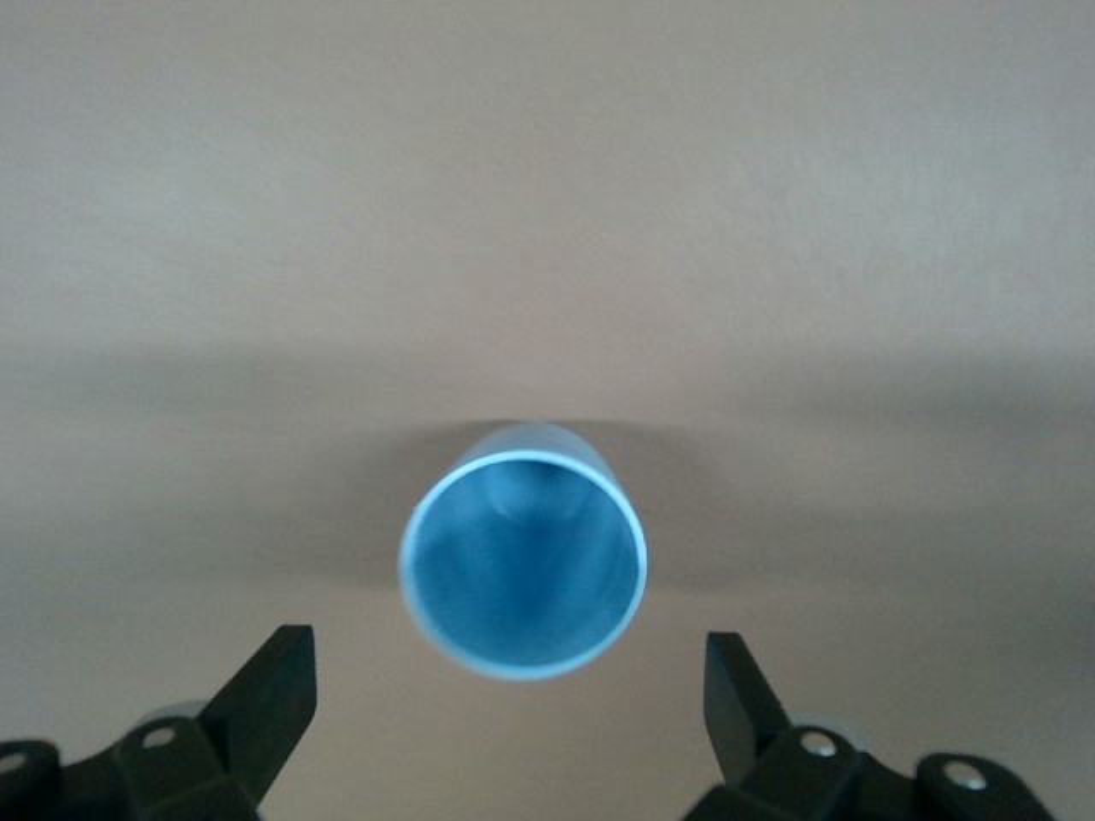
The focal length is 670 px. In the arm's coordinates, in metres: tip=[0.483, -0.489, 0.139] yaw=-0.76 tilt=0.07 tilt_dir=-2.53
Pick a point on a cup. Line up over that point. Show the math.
Cup: pixel (522, 549)
Going straight down, the gripper lands at: (535, 503)
Offset right in the picture ~ -0.005 m
Offset up in the picture ~ -0.016 m
Picture right, in the arm's axes = (cos(yaw), sin(yaw)) = (cos(-0.76), sin(-0.76)) = (0.725, -0.689)
Picture up, in the arm's axes = (-sin(yaw), cos(yaw)) = (0.689, 0.725)
Move = offset right * picture right + offset up * picture up = -0.005 * (0.725, -0.689) + (-0.016) * (0.689, 0.725) = (-0.015, -0.008) m
New position = tip + move = (0.483, -0.489) + (-0.015, -0.008) = (0.468, -0.497) m
Distance to move = sqrt((-0.015)**2 + (-0.008)**2) = 0.017 m
Lined up before the move (within 0.02 m)? 0.017 < 0.02, so yes
